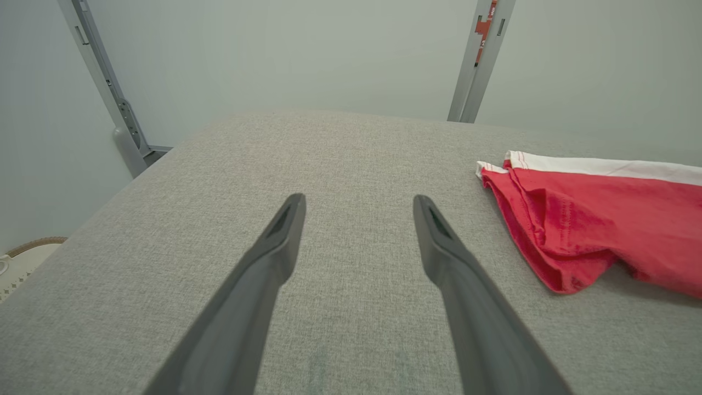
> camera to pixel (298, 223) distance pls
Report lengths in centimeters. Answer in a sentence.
The estimated depth of pixel (298, 223) from the camera is 9.3 cm.
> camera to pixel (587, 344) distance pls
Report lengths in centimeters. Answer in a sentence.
The estimated depth of pixel (587, 344) from the camera is 16.4 cm.
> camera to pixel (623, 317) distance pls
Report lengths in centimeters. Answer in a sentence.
The estimated depth of pixel (623, 317) from the camera is 17.6 cm.
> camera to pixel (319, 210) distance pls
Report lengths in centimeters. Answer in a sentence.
The estimated depth of pixel (319, 210) from the camera is 24.6 cm.
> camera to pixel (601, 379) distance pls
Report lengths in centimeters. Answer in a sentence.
The estimated depth of pixel (601, 379) from the camera is 15.1 cm.
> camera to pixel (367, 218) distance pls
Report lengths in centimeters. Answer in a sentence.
The estimated depth of pixel (367, 218) from the camera is 23.9 cm.
